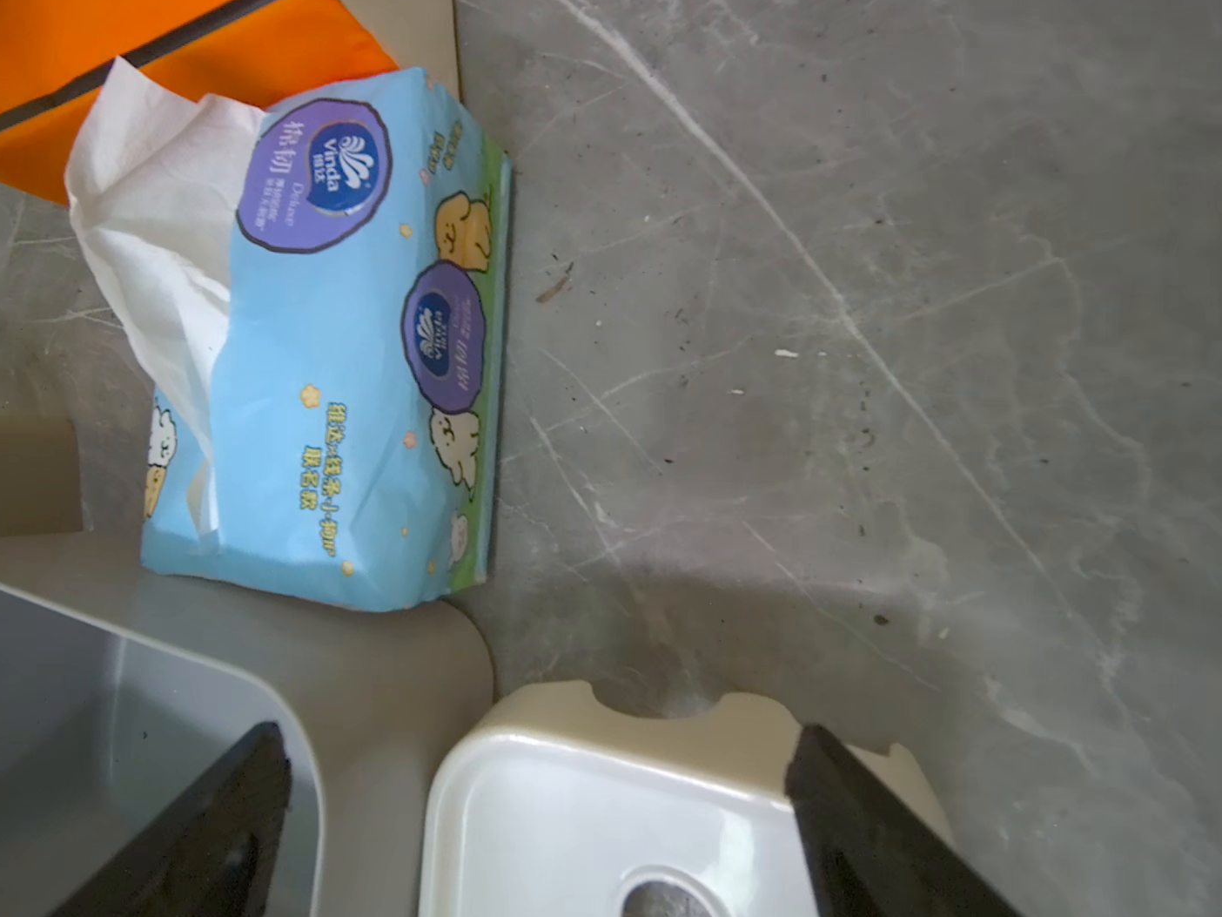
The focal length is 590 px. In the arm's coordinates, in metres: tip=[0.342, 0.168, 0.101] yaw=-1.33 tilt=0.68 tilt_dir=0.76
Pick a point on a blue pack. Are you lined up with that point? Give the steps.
Blue pack: at (362, 357)
Where the gripper would land, going straight down: (643, 626)
Gap right in the picture: about -0.062 m
Gap up in the picture: about 0.072 m
Picture right, in the arm's axes = (cos(yaw), sin(yaw)) = (cos(-1.33), sin(-1.33)) = (0.238, -0.971)
Picture up, in the arm's axes = (-sin(yaw), cos(yaw)) = (0.971, 0.238)
Move = gap right * picture right + gap up * picture up = -0.062 * (0.238, -0.971) + 0.072 * (0.971, 0.238) = (0.055, 0.077) m
New position = tip + move = (0.342, 0.168) + (0.055, 0.077) = (0.397, 0.245) m
Distance to move = sqrt(0.055^2 + 0.077^2) = 0.095 m
Lined up (within 0.02 m)? 0.095 >= 0.02, so no
